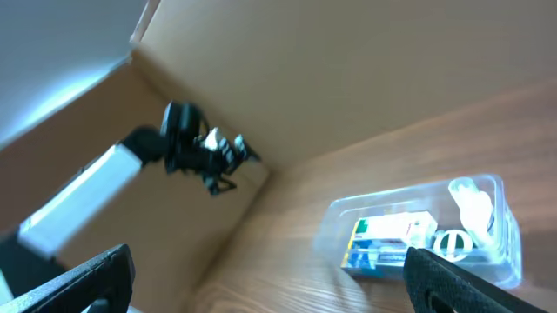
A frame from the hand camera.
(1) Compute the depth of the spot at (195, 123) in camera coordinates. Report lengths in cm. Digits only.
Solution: 54.9
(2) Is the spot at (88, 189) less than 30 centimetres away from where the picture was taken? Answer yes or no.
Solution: no
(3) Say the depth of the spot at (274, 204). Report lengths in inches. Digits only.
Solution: 42.1
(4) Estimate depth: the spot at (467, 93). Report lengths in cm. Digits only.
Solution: 68.7
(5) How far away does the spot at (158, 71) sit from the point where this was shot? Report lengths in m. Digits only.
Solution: 1.186
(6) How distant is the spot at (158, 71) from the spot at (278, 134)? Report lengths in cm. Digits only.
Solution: 57.3
